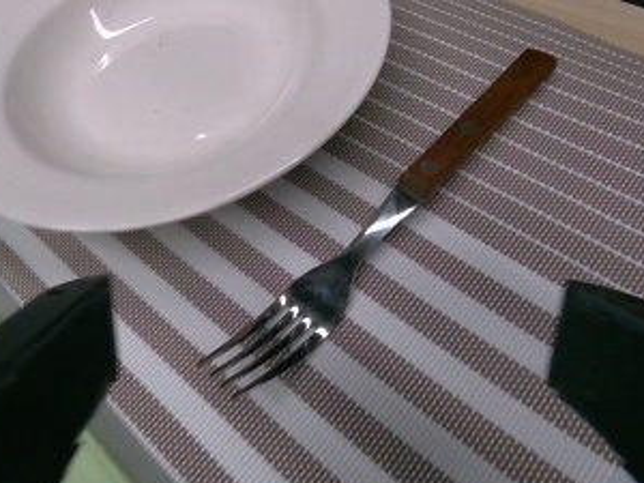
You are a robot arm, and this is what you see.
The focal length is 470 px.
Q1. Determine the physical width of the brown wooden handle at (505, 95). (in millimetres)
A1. 15 millimetres

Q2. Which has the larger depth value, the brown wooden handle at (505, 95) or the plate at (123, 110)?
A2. The plate

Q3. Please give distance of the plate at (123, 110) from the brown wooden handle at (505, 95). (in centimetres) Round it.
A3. 18 centimetres

